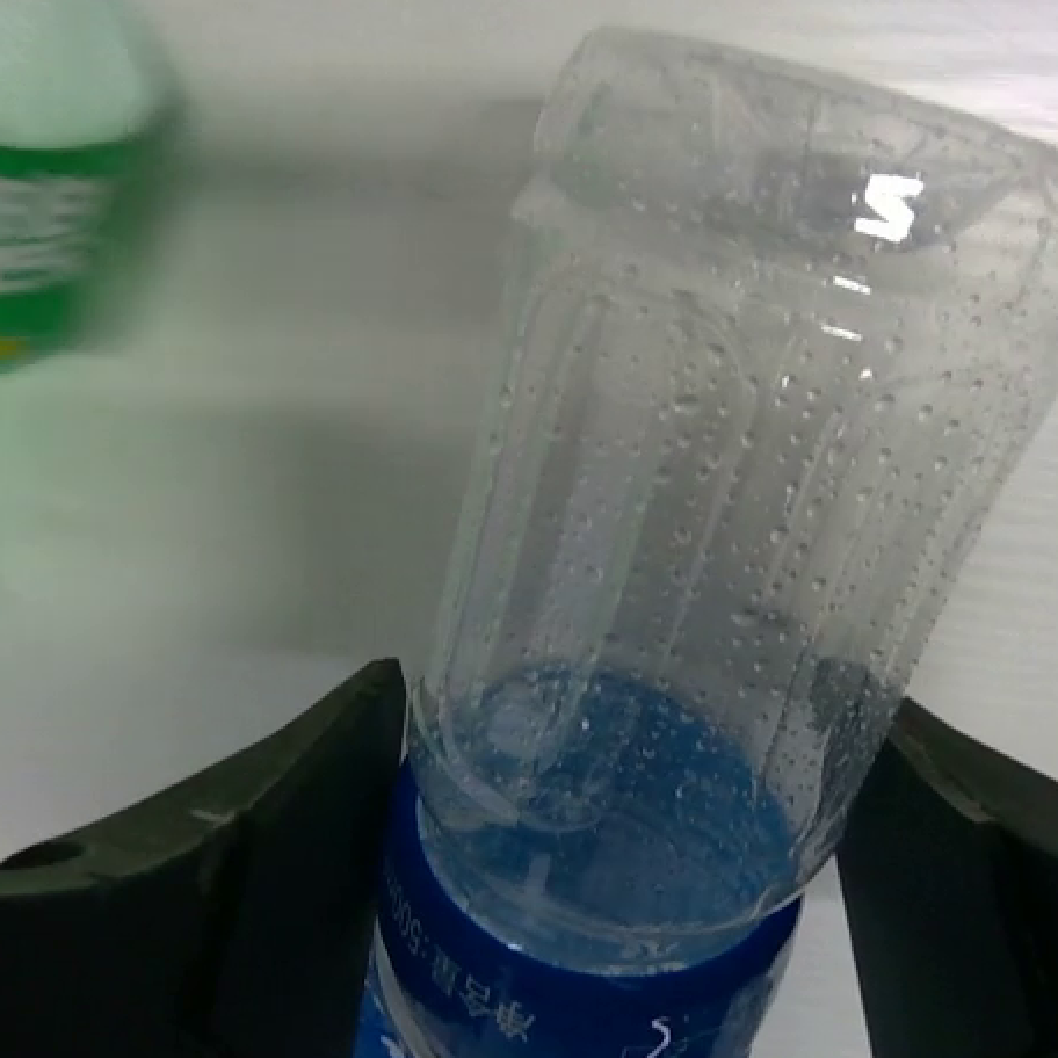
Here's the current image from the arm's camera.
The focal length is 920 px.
compared to the bottle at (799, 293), the blue label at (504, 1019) is more to the left in this shot.
In image terms, the vertical direction the bottle must move to reach the blue label is down.
